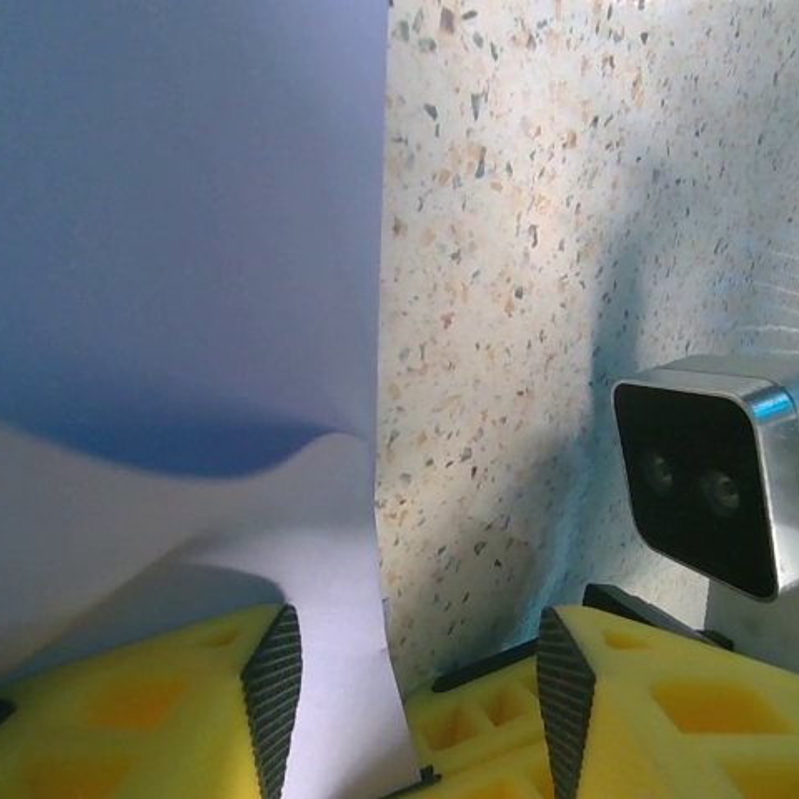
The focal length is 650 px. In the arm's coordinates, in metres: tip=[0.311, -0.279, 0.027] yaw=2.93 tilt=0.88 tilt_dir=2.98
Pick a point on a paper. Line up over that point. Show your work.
Paper: at (127, 250)
Going straight down, the gripper lands at: (347, 592)
Offset right in the image ≈ -0.022 m
Offset up in the image ≈ 0.057 m
Image right, in the arm's axes = (cos(yaw), sin(yaw)) = (cos(2.93), sin(2.93)) = (-0.978, 0.210)
Image up, in the arm's axes = (-sin(yaw), cos(yaw)) = (-0.210, -0.978)
Move = offset right × image right + offset up × image up = -0.022 × (-0.978, 0.210) + 0.057 × (-0.210, -0.978) = (0.010, -0.060) m
Goal = tip + move = (0.311, -0.279) + (0.010, -0.060) = (0.321, -0.339) m
Distance to move = √(0.010² + (-0.060)²) = 0.061 m
Lined up before moving (within 0.02 m)? 0.061 ≥ 0.02, so no
